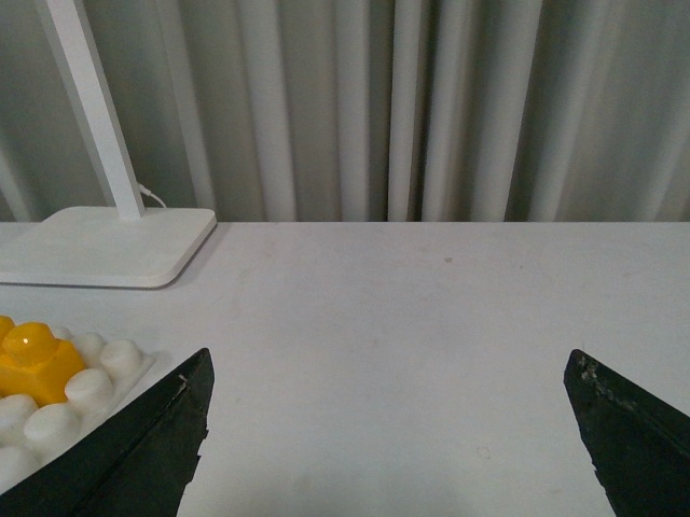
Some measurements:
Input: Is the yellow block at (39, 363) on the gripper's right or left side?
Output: Left!
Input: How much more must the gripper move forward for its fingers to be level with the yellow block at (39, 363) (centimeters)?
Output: 13.2 cm ahead.
